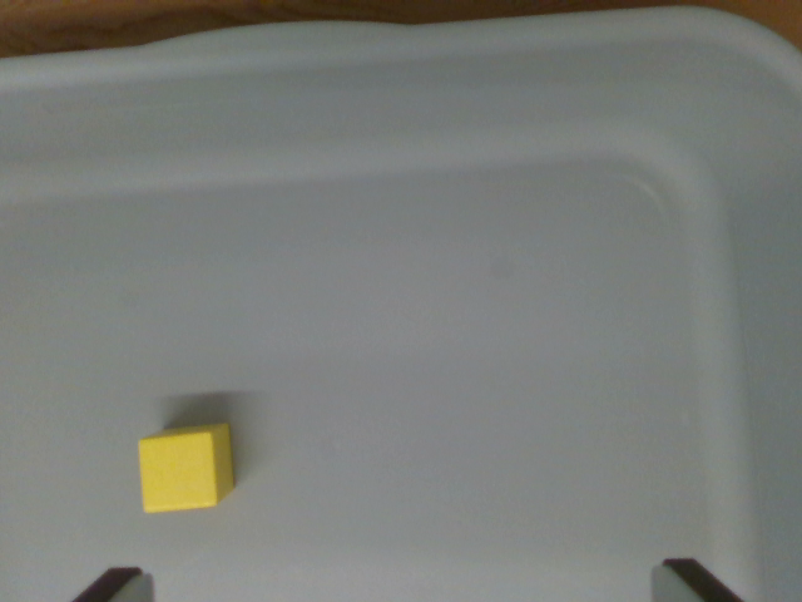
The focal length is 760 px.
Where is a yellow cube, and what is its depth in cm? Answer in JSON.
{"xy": [184, 463], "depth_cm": 45.2}
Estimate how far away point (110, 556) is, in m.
0.50
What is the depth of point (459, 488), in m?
0.50
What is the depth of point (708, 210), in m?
0.50
